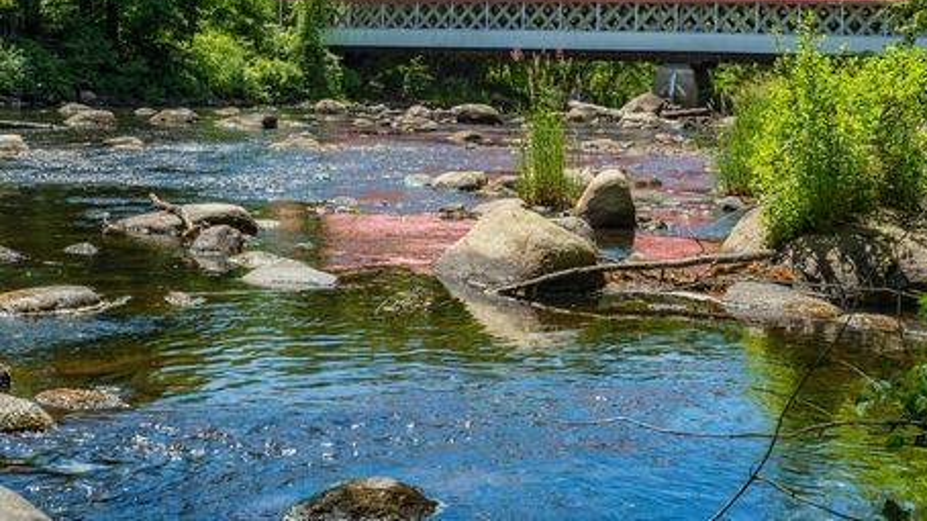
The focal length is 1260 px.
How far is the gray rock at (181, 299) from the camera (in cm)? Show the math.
Endpoints: (163, 297), (204, 302)
Physical size ≈ 27.3 cm
Size in pixels = sqrt((204 - 163)^2 + (302 - 297)^2) = 41 px
Distance from the camera = focal length * physical size / size in pixels = 1260 * 27.3 / 41 = 839.0 cm
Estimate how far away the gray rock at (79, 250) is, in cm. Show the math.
Endpoints: (63, 248), (99, 251)
Physical size ≈ 28.9 cm
Size in pixels = sqrt((99 - 63)^2 + (251 - 248)^2) = 36 px
Distance from the camera = focal length * physical size / size in pixels = 1260 * 28.9 / 36 = 1011.5 cm
